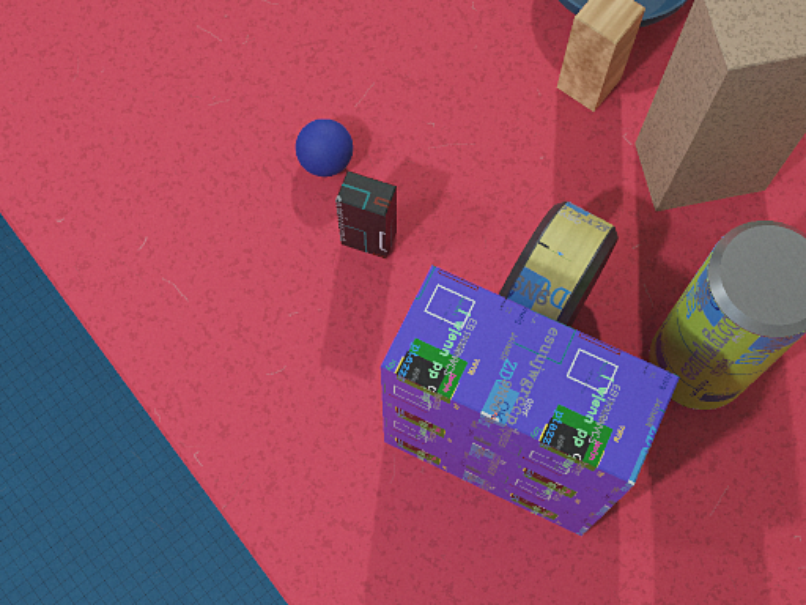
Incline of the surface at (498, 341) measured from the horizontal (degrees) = 0
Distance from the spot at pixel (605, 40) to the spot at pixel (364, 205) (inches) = 6.0
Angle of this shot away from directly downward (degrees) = 19
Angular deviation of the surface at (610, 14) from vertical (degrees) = 90
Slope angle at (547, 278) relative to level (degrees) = 16
